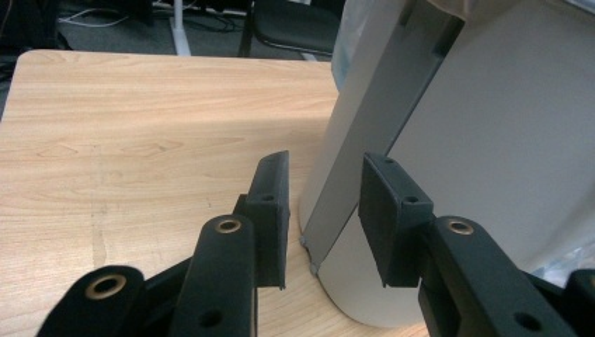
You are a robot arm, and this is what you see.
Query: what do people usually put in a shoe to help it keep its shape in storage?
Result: a shoe tree or crumpled paper
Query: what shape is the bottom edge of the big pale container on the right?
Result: its bottom edge is curved and rounded.
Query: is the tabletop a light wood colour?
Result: yes, it's light wood
Query: What is the direct line distance between the spot at (41, 250) and the spot at (393, 120)?
Result: approximately 27.0 cm
Query: Depth estimate for the spot at (431, 135), please.
Result: approximately 13.9 cm
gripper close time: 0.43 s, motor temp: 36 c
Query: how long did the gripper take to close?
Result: the gripper took 0.43 s to close.
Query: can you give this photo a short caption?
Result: gripper reaching toward a pale container on a table
